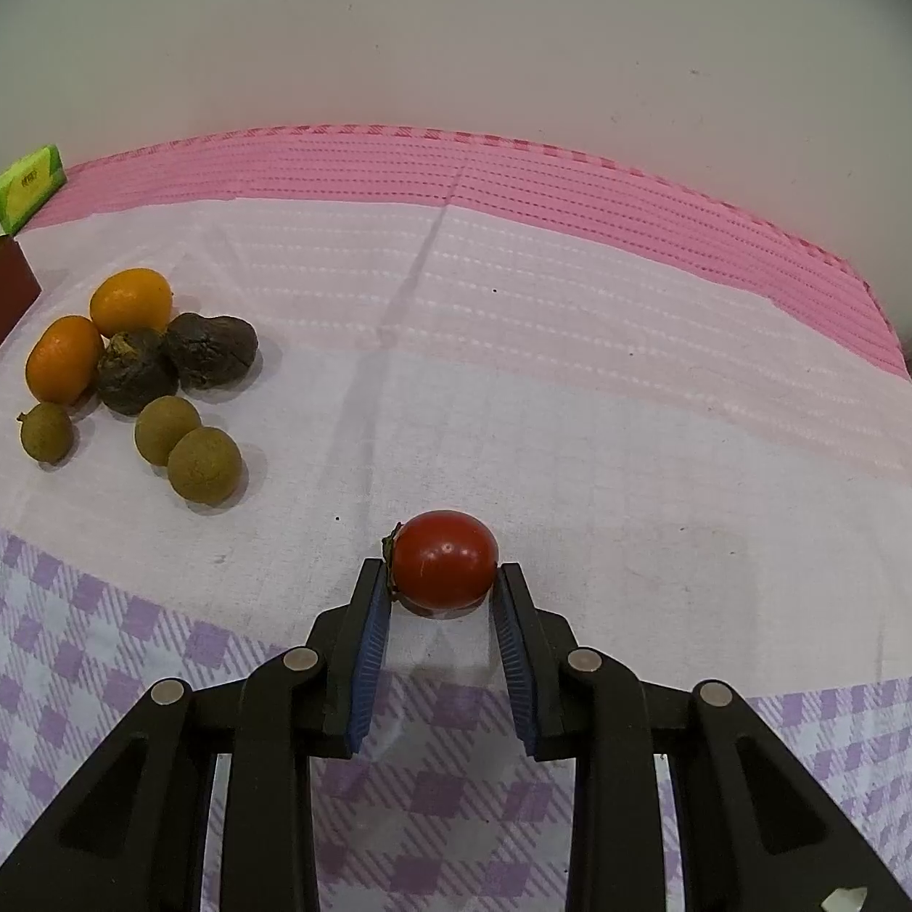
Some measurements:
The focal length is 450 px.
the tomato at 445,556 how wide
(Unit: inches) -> 1.1 in
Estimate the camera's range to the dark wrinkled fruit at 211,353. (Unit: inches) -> 5.5 in
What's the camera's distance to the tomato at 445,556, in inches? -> 4.3 in
